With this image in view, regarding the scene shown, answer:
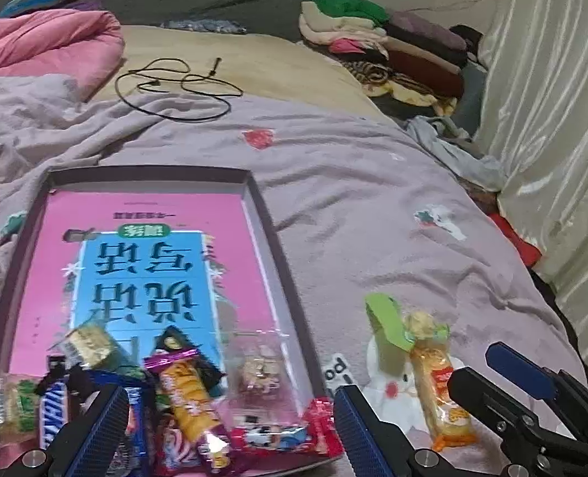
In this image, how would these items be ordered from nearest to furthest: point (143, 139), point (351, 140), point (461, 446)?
point (461, 446)
point (143, 139)
point (351, 140)

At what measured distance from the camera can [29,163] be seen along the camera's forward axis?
0.328m

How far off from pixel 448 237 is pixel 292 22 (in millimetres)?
1874

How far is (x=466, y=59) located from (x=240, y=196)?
1.997 m

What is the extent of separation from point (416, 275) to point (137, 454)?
1.014ft

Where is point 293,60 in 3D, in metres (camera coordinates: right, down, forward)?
(0.024, -0.677, 1.167)

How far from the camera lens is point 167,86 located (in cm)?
68.0

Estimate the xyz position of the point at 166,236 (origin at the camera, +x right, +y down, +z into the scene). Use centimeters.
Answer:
(-11.8, -0.4, 30.5)

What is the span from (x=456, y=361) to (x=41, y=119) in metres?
0.613

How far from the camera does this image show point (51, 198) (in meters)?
0.285

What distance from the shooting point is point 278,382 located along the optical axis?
200 mm

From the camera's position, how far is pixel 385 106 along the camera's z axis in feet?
5.329

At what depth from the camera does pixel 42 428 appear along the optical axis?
0.383 feet

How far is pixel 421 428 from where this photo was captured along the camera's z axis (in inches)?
9.52

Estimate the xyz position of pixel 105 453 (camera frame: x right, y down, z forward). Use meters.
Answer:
(-0.053, 0.060, 0.072)

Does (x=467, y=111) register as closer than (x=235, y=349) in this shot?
No

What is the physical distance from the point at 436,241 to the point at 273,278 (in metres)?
0.254

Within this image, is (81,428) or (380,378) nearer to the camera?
(81,428)

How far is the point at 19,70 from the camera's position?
0.476m

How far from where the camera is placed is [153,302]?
24.8cm

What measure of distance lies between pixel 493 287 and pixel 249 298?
1.126 ft

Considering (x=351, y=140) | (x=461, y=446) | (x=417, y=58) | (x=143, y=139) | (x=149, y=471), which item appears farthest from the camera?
(x=417, y=58)

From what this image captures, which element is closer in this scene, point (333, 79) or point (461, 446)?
point (461, 446)
